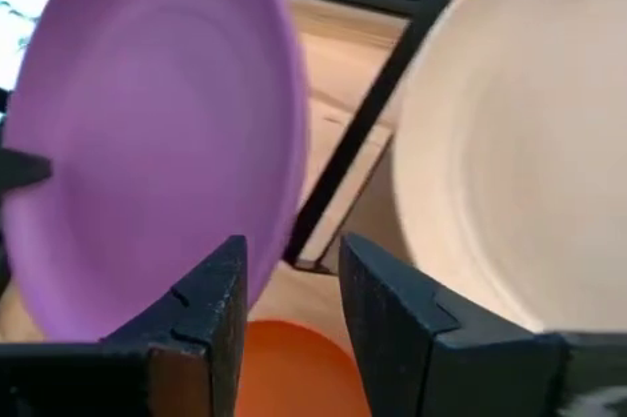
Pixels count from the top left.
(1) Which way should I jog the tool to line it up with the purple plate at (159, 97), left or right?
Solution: left
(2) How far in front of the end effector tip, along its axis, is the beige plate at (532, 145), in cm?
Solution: ~7.4 centimeters
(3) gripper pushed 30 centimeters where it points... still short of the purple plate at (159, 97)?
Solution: no
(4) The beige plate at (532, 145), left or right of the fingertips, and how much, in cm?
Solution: 10.4 centimeters right
